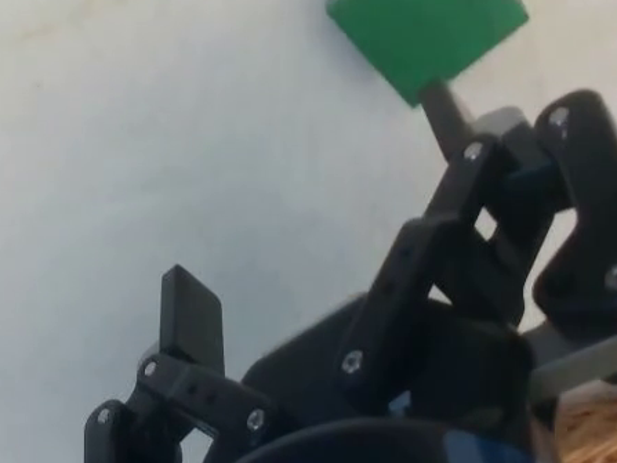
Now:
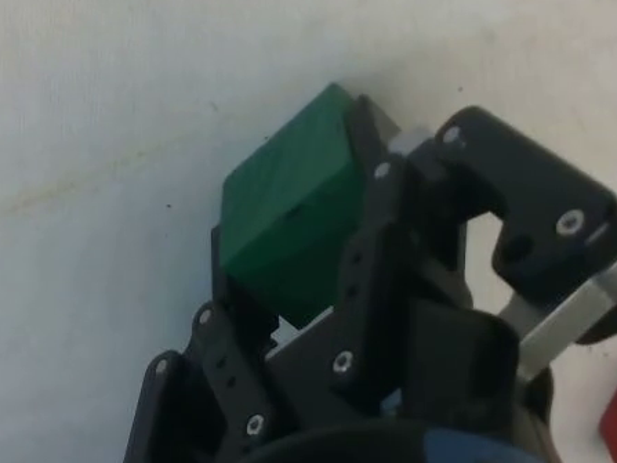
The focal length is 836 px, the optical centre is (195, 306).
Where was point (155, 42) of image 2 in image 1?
out of view
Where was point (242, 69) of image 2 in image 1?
out of view
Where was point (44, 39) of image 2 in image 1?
out of view
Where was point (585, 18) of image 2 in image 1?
out of view
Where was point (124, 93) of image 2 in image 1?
out of view
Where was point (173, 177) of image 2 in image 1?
out of view
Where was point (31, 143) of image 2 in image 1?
out of view
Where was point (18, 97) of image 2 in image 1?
out of view
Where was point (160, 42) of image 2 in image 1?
out of view
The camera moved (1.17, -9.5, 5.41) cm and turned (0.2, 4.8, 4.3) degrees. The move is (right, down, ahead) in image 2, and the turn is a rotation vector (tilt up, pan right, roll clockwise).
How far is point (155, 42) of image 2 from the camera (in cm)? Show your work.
In image 1: out of view, so can't triangulate
Estimated depth ≈ 24.7 cm
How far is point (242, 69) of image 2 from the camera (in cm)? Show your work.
In image 1: out of view, so can't triangulate
Estimated depth ≈ 25.1 cm
